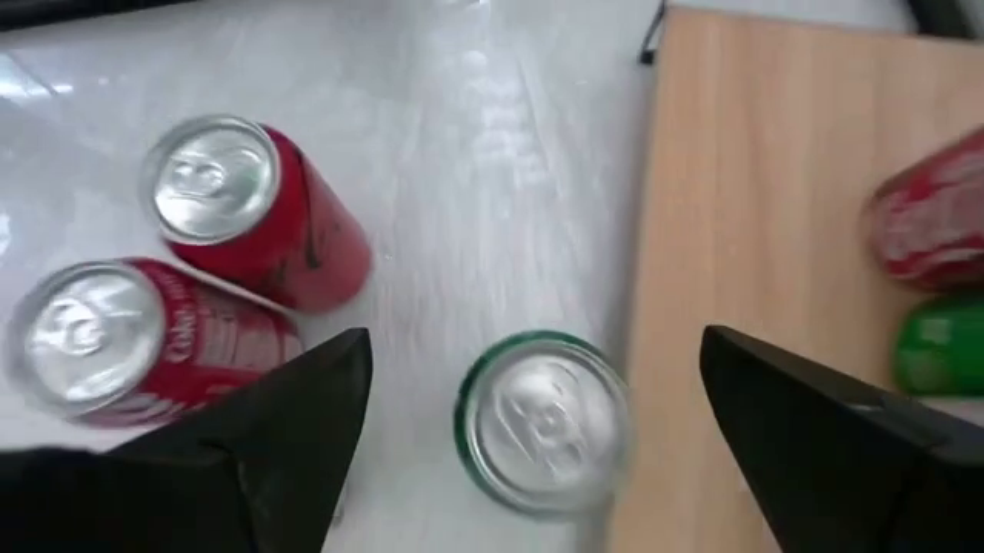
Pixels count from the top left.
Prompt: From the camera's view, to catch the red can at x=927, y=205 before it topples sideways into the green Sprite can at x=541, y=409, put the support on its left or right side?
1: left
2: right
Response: 1

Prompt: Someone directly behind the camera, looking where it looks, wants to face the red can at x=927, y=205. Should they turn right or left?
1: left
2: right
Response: 2

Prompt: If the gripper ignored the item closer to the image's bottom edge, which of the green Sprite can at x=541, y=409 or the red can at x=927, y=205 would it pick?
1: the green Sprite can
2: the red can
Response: 2

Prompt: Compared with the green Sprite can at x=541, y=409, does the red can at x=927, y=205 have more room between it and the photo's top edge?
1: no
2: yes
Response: 1

